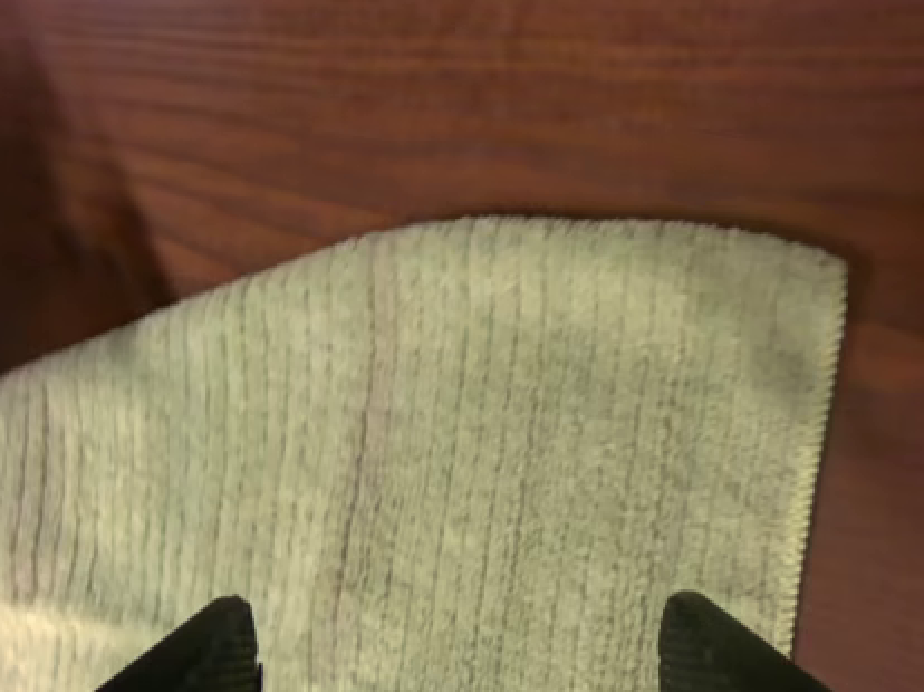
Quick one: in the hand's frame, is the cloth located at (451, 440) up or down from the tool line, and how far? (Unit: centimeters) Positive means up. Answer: -3.3
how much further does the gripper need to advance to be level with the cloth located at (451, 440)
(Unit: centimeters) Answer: 11.6
